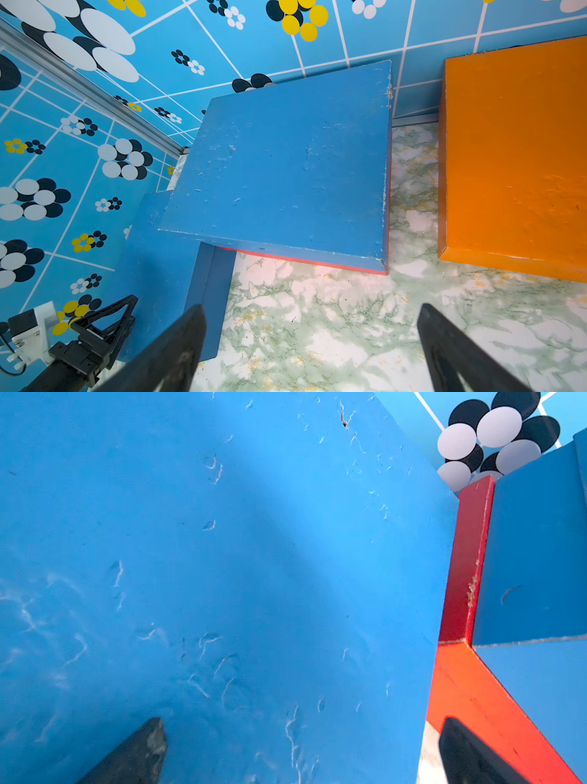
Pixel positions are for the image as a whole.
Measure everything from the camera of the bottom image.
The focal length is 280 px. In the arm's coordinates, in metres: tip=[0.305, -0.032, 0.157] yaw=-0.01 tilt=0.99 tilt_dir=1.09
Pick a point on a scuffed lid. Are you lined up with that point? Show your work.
Scuffed lid: at (186, 532)
Spot straight below the gripper: (247, 723)
Offset right in the image ≈ -0.036 m
Offset up in the image ≈ 0.079 m
Image right, in the arm's axes = (cos(yaw), sin(yaw)) = (cos(-0.01), sin(-0.01)) = (1.000, -0.010)
Image up, in the arm's axes = (-sin(yaw), cos(yaw)) = (0.010, 1.000)
Move = offset right × image right + offset up × image up = -0.036 × (1.000, -0.010) + 0.079 × (0.010, 1.000) = (-0.035, 0.079) m
Target = tip + move = (0.305, -0.032) + (-0.035, 0.079) = (0.270, 0.047) m
Distance to move = √((-0.035)² + 0.079²) = 0.086 m
Lined up (within 0.02 m)? 0.086 ≥ 0.02, so no
